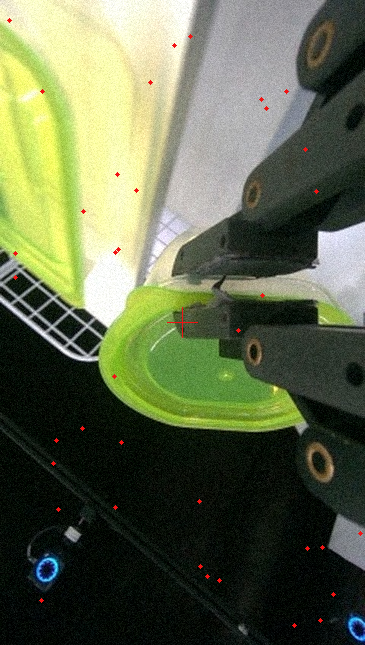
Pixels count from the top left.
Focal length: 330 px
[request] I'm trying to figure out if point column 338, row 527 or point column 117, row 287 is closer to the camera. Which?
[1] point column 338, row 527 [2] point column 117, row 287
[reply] 2
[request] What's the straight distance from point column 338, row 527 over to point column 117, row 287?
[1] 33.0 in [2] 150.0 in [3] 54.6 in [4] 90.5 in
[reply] 3
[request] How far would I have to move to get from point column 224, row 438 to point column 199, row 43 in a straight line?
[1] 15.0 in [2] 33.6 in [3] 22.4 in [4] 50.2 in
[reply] 4
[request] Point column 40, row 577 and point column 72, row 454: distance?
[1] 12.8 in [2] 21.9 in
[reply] 1
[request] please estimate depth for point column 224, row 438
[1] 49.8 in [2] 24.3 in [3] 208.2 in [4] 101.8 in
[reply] 1
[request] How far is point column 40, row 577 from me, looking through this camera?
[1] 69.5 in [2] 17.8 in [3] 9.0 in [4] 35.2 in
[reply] 4
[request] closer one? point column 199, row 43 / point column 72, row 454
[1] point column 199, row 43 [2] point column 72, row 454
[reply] 1
